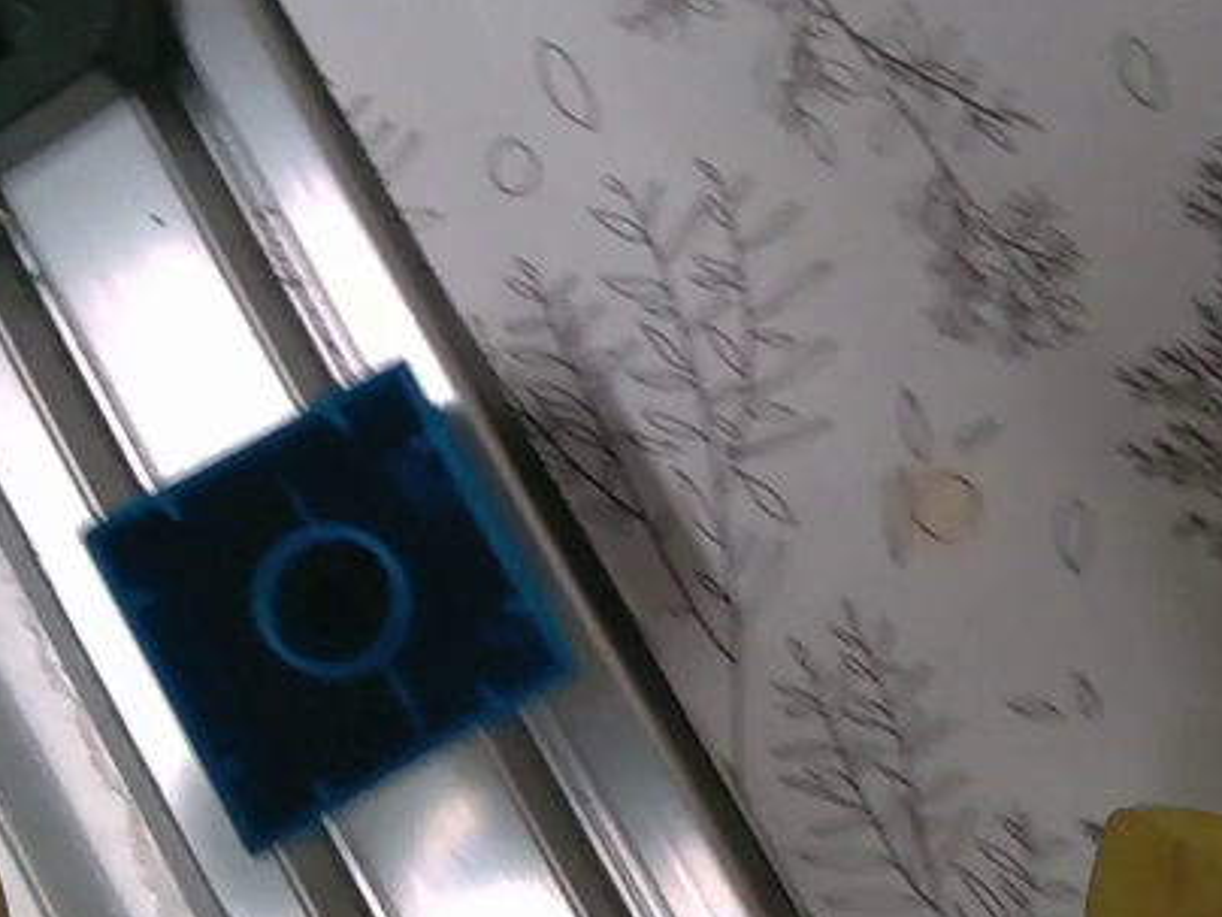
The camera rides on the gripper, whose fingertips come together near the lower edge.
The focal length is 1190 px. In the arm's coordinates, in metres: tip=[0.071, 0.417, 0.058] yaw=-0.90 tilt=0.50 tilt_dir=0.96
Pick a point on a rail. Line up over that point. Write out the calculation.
Rail: at (74, 276)
Where the gripper would land: (600, 741)
Offset right in the image ≈ -0.066 m
Offset up in the image ≈ 0.057 m
Image right, in the arm's axes = (cos(yaw), sin(yaw)) = (cos(-0.90), sin(-0.90)) = (0.622, -0.783)
Image up, in the arm's axes = (-sin(yaw), cos(yaw)) = (0.783, 0.622)
Move = offset right × image right + offset up × image up = -0.066 × (0.622, -0.783) + 0.057 × (0.783, 0.622) = (0.004, 0.087) m
Target = tip + move = (0.071, 0.417) + (0.004, 0.087) = (0.075, 0.504) m
Distance to move = √(0.004² + 0.087²) = 0.087 m
Lined up already (within 0.02 m)? 0.087 ≥ 0.02, so no
